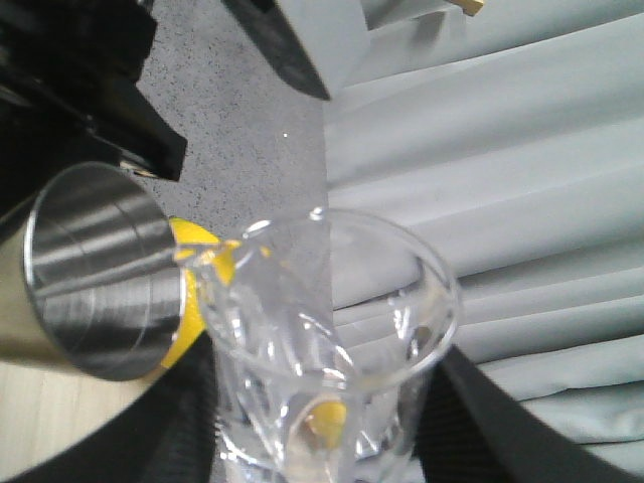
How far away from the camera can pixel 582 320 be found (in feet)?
1.73

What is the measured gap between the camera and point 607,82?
64.3cm

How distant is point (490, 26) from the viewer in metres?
0.75

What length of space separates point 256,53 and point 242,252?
579mm

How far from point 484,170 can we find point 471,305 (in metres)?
0.21

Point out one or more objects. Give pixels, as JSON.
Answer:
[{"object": "clear glass beaker", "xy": [332, 322]}]

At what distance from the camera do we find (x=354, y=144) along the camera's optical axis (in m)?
0.77

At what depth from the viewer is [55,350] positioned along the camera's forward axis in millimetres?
111

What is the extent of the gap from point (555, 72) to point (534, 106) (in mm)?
49

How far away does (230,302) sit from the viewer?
92mm

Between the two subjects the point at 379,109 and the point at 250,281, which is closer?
the point at 250,281

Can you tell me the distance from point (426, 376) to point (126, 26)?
4.74 inches

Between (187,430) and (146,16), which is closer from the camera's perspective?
(187,430)

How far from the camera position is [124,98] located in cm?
16.1

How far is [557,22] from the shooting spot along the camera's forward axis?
2.317 ft

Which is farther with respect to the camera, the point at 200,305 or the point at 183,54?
the point at 183,54

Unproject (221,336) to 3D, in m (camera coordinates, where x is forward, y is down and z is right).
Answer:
(0.107, 0.023, -0.023)

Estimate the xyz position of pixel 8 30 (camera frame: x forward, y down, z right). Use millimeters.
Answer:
(127, -51, -81)
